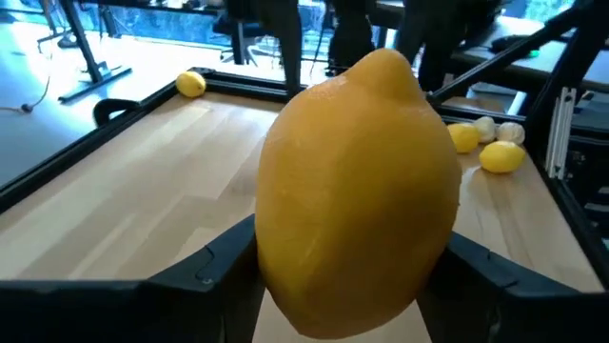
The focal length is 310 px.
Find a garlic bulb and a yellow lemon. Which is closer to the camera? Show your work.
Garlic bulb: pixel (510, 131), depth ≈ 52.9 cm
Yellow lemon: pixel (191, 85), depth ≈ 64.5 cm
Compare the depths: 52.9 < 64.5
Answer: garlic bulb
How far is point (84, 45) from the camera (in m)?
2.46
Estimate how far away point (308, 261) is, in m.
0.07
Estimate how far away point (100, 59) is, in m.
2.96
